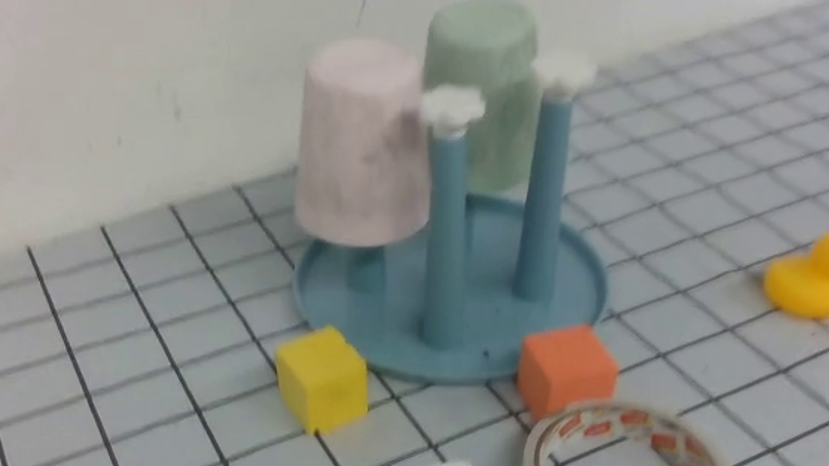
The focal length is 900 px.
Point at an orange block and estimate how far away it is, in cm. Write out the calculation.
Position in the image: (567, 366)
Endpoints: (518, 382), (609, 353)
Size in pixels = sqrt((609 - 518)^2 + (382 - 353)^2) = 96 px
Real size ≈ 4.9 cm
Distance = focal length * real size / size in pixels = 900 * 4.9 / 96 = 45.9 cm
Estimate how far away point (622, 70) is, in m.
0.807
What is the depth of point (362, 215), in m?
0.479
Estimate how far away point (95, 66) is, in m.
0.558
